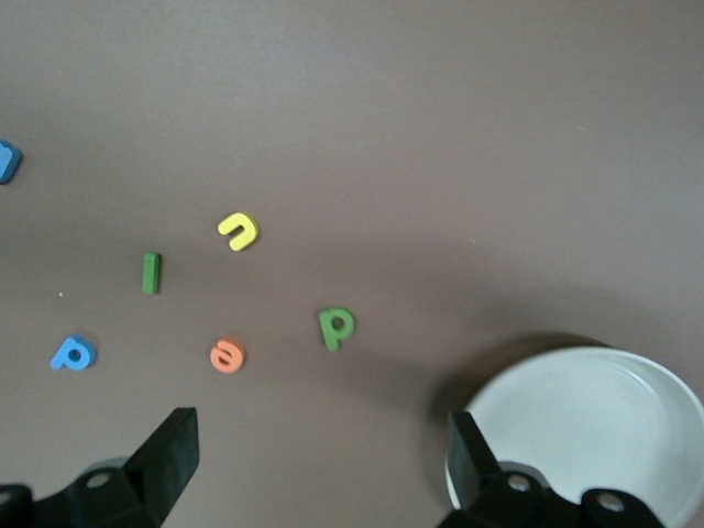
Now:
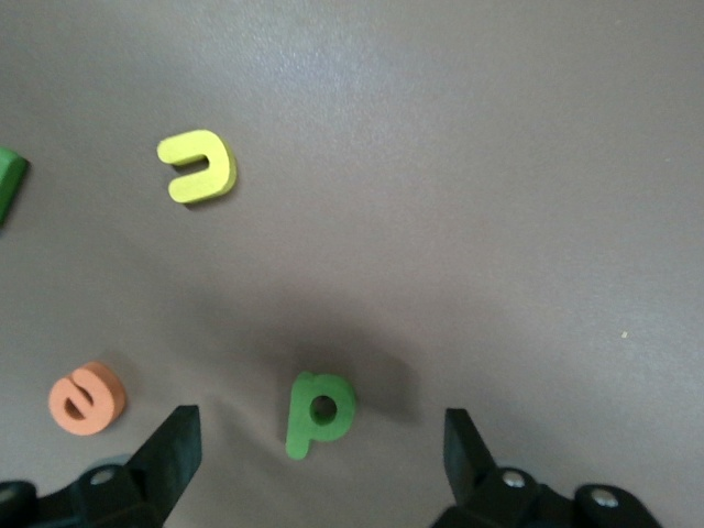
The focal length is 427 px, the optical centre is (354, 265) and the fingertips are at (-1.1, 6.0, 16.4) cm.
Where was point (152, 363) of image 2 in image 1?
[251, 328]
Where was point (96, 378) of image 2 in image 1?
[228, 343]
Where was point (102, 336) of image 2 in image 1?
[222, 323]
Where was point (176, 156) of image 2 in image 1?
[228, 230]
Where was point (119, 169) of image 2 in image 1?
[202, 244]
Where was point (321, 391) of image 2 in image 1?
[335, 315]
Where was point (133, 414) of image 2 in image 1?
[251, 354]
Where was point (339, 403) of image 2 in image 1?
[344, 318]
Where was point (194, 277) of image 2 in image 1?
[255, 282]
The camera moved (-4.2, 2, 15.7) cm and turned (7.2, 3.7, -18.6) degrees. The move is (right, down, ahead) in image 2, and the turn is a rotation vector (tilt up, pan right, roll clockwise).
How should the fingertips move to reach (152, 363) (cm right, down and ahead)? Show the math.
Same point in image 1: (251, 328)
Lens distortion: small
With the camera's turn undone = (251, 328) rotated by (-7.2, -3.7, 18.6) degrees = (195, 342)
Parallax in x = 195 - 152 = 43 px
Pixels from centre = 195 - 354 = -159 px
Depth = (focal length × move right - pixels from centre × move ahead) / parallax = (427 × (-4.2) - (-159) × 15.7) / 43 = (-1793.4 - (-2496.3)) / 43 = 702.9 / 43 = 16.3 cm
Right of the camera = (x - centre x) × depth / focal length = (152 - 354) × 16.3 / 427 = -7.7 cm
Down from the camera = (y - centre y) × depth / focal length = (363 - 265) × 16.3 / 427 = 3.7 cm
Offset = (right, down, depth) - fingertips = (-7.7, 3.7, 16.3) - (-1.1, 6.0, 16.4) = (-6.6, -2.3, -0.1) cm
If I closed now, would that point be between the fingertips? no
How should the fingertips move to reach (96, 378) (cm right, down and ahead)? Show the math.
Same point in image 1: (228, 343)
Lens distortion: small
With the camera's turn undone = (228, 343) rotated by (-7.2, -3.7, 18.6) degrees = (166, 350)
Parallax in x = 166 - 96 = 70 px
Pixels from centre = 166 - 354 = -188 px
Depth = (focal length × move right - pixels from centre × move ahead) / parallax = (427 × (-4.2) - (-188) × 15.7) / 70 = (-1793.4 - (-2951.6)) / 70 = 1158.2 / 70 = 16.5 cm
Right of the camera ≈ -10.1 cm
Down from the camera ≈ 4.5 cm
Offset = (right, down, depth) - fingertips = (-10.1, 4.5, 16.5) - (-1.1, 6.0, 16.4) = (-9.0, -1.5, 0.1) cm
If I closed now, would that point be between the fingertips? no
